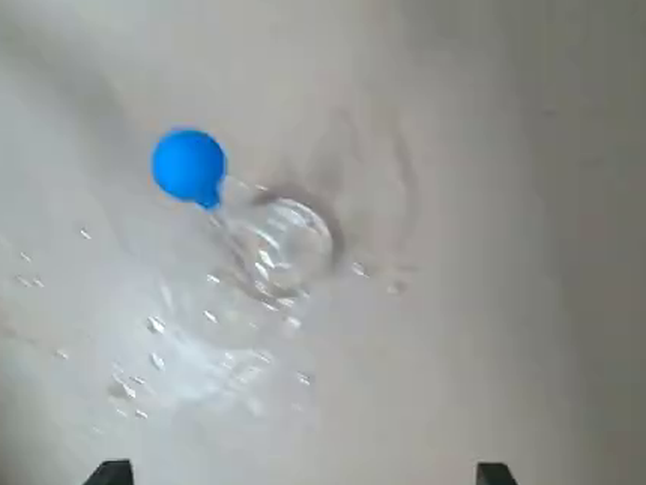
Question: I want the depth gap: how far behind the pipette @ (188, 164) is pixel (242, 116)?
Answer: I'd say 20.5 cm.

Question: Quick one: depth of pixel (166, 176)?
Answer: Roughly 26.7 cm from the viewpoint.

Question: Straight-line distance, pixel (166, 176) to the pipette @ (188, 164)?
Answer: Approximately 1.2 cm.

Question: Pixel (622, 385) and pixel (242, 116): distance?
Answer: It comes to 37.2 cm.

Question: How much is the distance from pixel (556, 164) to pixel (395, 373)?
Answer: Just about 21.1 cm.

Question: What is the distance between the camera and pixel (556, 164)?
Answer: Approximately 42.8 cm.

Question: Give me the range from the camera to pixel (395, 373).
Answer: I'd estimate 48.7 cm.

